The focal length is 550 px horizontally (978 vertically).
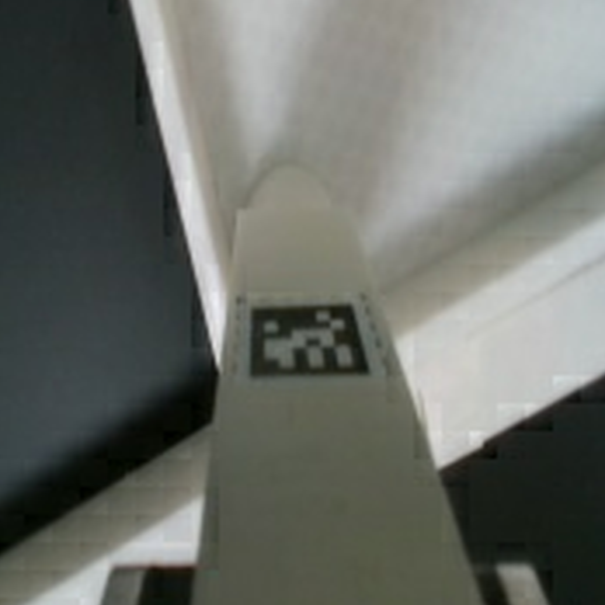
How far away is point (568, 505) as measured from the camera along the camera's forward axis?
0.209m

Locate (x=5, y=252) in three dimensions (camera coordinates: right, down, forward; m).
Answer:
(-0.099, -0.009, 0.180)

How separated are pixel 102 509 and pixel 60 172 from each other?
2.62 inches

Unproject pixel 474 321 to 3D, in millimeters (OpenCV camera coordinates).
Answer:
(50, 3, 163)

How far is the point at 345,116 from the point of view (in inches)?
7.00

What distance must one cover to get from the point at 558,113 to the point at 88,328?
0.527 ft

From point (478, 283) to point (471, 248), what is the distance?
0.018 metres

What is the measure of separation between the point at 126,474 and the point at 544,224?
147 millimetres

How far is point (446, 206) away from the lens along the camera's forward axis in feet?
0.607

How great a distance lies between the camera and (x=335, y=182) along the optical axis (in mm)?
181

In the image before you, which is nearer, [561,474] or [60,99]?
[60,99]

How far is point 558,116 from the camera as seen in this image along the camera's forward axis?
18.2 cm

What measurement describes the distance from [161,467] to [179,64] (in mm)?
78

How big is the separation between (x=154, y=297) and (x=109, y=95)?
0.040 metres

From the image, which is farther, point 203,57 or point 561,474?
point 561,474

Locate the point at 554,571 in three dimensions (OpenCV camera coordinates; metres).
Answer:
(0.096, 0.058, 0.213)

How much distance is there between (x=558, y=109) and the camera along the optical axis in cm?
18.2

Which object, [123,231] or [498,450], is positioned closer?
[123,231]

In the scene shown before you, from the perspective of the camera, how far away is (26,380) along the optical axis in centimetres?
18.7

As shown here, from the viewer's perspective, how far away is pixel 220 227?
0.177m

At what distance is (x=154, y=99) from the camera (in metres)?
0.173
